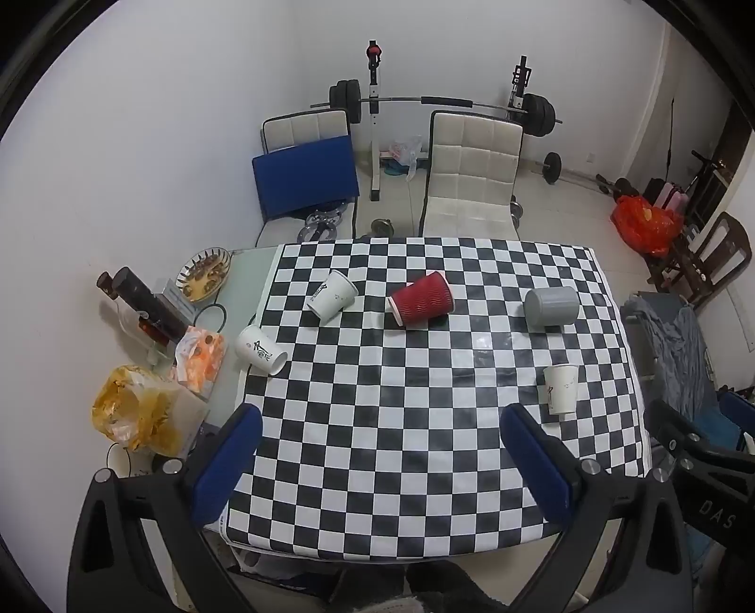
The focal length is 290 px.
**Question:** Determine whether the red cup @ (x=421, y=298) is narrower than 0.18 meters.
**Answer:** Yes.

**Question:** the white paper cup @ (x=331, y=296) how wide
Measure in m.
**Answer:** 0.064

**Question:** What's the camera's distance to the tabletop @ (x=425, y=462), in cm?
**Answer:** 44.5

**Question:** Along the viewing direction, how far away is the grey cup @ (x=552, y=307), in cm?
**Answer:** 50.4

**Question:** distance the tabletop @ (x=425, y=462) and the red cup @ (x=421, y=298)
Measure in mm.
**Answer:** 293

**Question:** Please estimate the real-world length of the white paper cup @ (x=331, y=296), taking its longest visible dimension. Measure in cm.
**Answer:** 9.5

